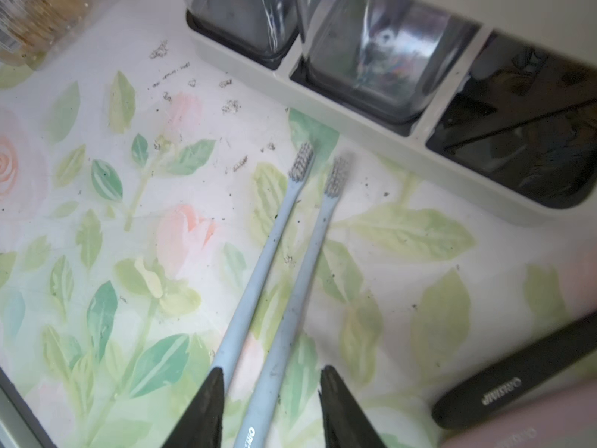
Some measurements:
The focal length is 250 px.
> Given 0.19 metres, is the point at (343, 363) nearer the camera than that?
yes
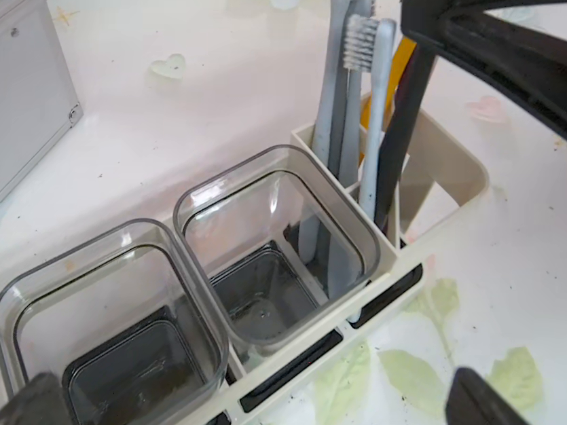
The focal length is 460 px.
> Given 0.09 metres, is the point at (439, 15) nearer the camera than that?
no
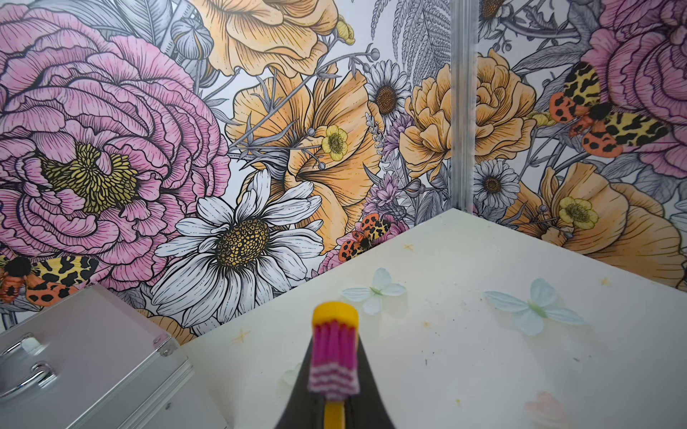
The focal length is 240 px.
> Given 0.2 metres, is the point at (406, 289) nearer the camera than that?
no
